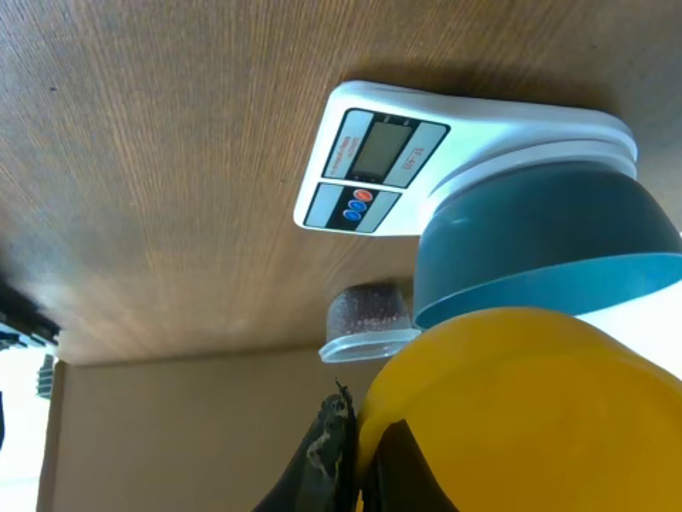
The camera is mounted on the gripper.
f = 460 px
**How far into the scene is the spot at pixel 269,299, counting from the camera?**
23.3 in

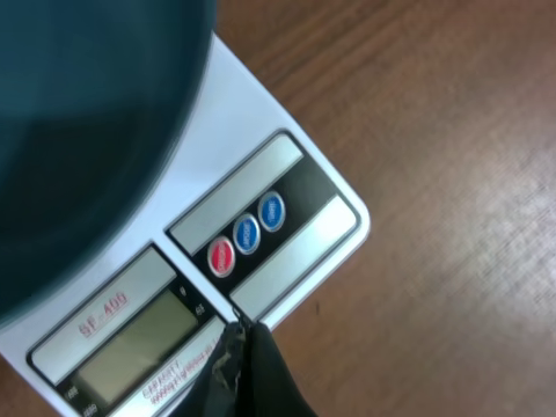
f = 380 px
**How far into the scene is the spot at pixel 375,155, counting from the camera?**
7.5 in

